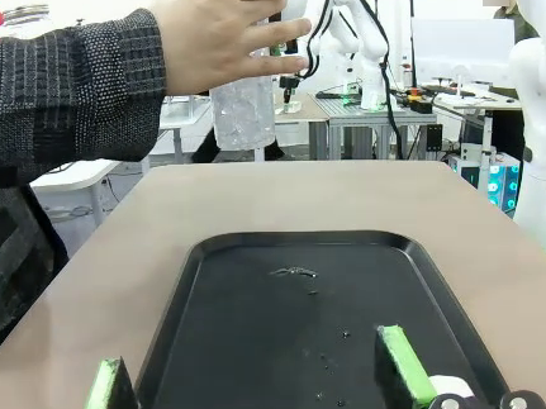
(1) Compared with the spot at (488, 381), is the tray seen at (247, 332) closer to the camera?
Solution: no
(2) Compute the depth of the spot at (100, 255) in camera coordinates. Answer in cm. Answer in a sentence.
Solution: Looking through the camera, the spot at (100, 255) is about 53.3 cm away.
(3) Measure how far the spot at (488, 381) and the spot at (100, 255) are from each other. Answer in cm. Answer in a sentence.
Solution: Measured point to point, the spot at (488, 381) and the spot at (100, 255) are 44.5 cm apart.
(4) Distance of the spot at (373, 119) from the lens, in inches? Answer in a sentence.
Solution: The camera is separated from the spot at (373, 119) by 88.0 in.
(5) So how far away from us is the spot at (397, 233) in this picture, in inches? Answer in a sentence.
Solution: The camera sees the spot at (397, 233) at a depth of 22.5 in.
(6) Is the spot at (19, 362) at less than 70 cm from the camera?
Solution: yes
